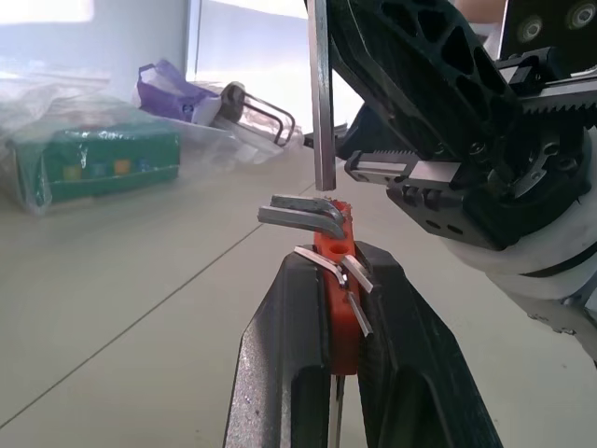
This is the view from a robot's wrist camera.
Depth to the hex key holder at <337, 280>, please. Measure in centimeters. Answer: Around 7.8 cm.
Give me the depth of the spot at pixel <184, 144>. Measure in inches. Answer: Around 20.0 in.
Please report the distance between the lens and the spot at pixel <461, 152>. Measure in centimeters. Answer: Around 10.3 cm.
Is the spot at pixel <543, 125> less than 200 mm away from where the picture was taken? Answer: Yes.
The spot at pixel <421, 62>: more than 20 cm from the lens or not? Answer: No.
